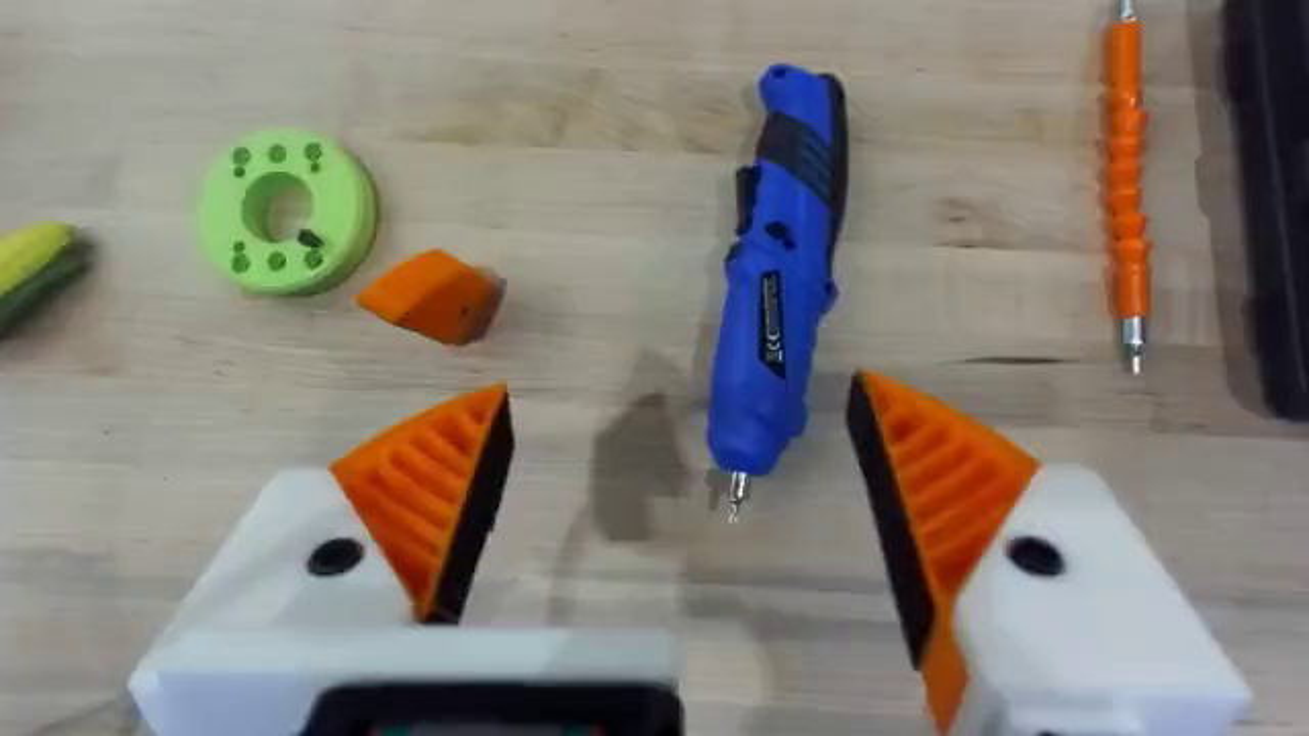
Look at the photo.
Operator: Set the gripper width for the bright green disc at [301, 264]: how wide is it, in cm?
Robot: About 9 cm across.
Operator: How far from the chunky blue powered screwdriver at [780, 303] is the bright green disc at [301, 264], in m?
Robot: About 0.24 m apart.
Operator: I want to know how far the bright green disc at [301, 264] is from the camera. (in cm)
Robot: Estimated at 38 cm.
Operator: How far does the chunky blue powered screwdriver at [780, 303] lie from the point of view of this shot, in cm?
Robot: Somewhere near 35 cm.
